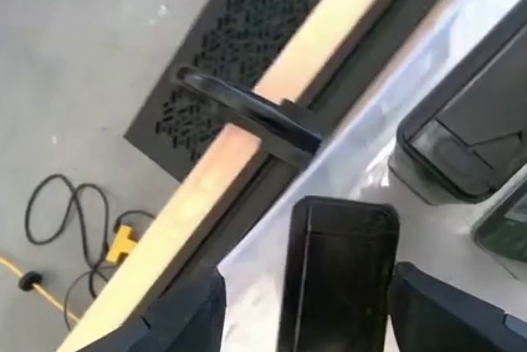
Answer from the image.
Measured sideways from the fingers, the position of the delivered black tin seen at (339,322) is 1 centimeter right.
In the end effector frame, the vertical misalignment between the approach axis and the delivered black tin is 1 centimeter down.
